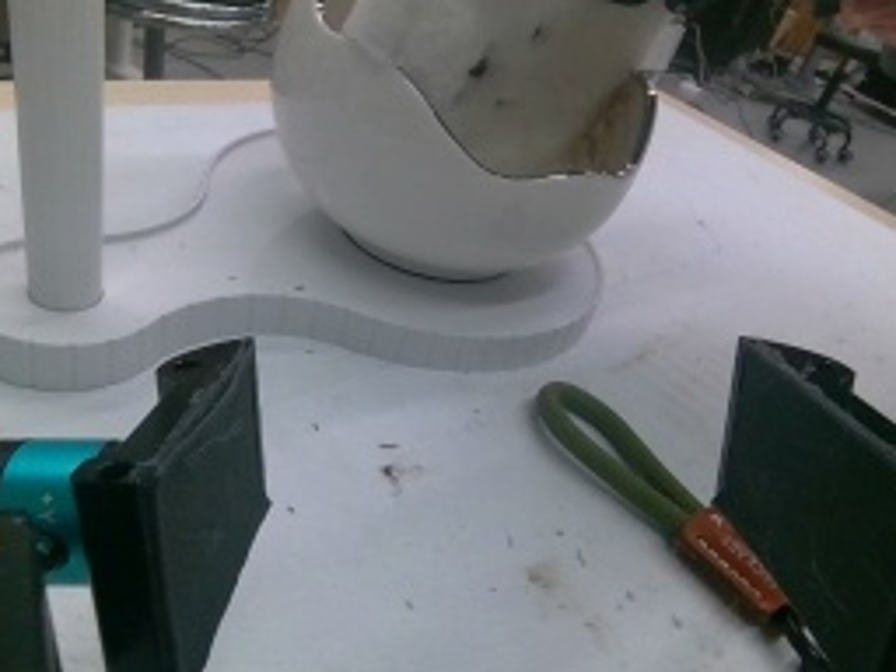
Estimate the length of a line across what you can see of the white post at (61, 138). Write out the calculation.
Real size ≈ 1.9 cm
Edges: (19, 138), (99, 138)
Size in the image = 99 - 19 = 80 px
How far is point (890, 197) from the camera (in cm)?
290.8
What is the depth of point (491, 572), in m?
0.201
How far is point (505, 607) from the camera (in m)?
0.194
